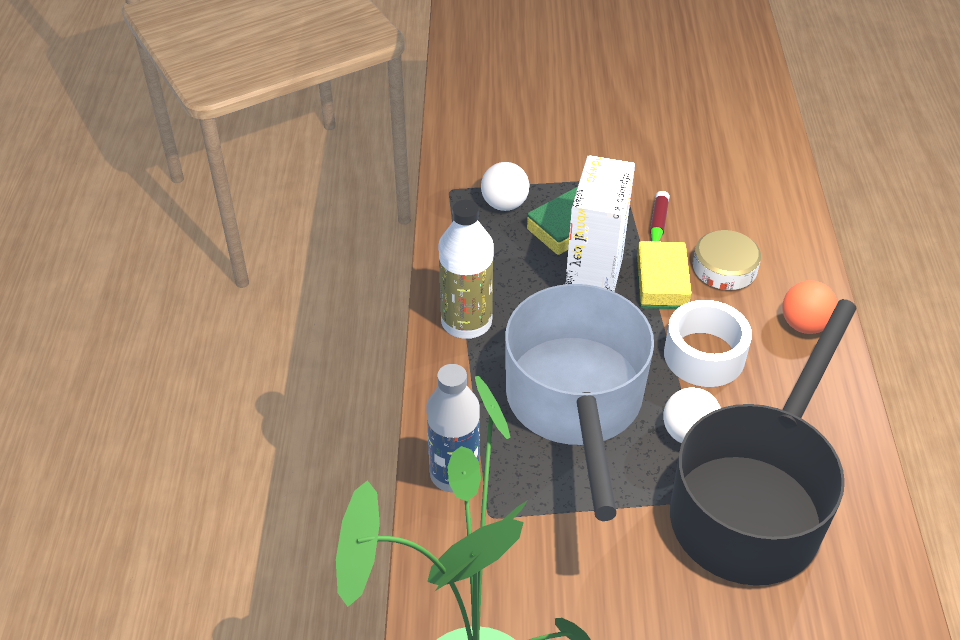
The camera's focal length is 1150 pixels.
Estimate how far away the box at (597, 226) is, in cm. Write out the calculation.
Real span: about 15.7 cm
Edge pixels: (590, 284), (607, 158)
Span in the image = sqrt((607 - 590)^2 + (284 - 158)^2) = 127 px
Distance = focal length * real span / span in the image = 1150 * 15.7 / 127 = 142.2 cm
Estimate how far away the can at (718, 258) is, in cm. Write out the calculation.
Real span: about 8.3 cm
Edge pixels: (694, 254), (758, 265)
Span in the image = sqrt((758 - 694)^2 + (265 - 254)^2) = 65 px
Distance = focal length * real span / span in the image = 1150 * 8.3 / 65 = 146.8 cm
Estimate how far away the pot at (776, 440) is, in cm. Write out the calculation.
Real span: about 15.0 cm
Edge pixels: (686, 435), (830, 444)
Span in the image = sqrt((830 - 686)^2 + (444 - 435)^2) = 144 px
Distance = focal length * real span / span in the image = 1150 * 15.0 / 144 = 119.8 cm
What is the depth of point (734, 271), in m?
1.470
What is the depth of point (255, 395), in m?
2.180
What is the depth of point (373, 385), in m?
2.198
